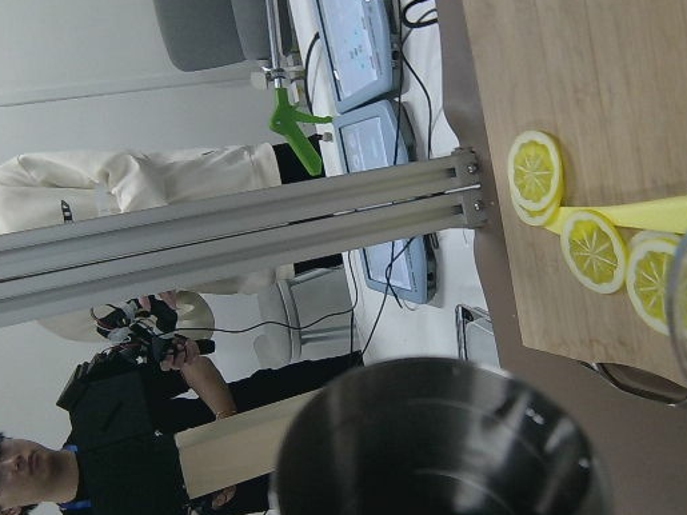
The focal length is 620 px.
What's the range from the camera to the point at column 363, row 131? Answer: 95.4 centimeters
Let me check the distance from the point at column 580, row 196 to the point at column 247, row 470. Answer: 89.4 centimeters
Where along the depth axis is the point at column 247, row 470, counting from the camera? Answer: 112.8 centimeters
Which object, the point at column 246, row 462 or the point at column 580, row 196, has more distance to the camera? Answer: the point at column 246, row 462
the camera and the point at column 199, row 38 less than 500 centimeters apart? Answer: yep
How far is the point at column 286, row 114 from where the picture was taken? Answer: 110.1 centimeters
For the log: distance between the point at column 199, row 38 and the point at column 246, row 462? Answer: 147.5 centimeters
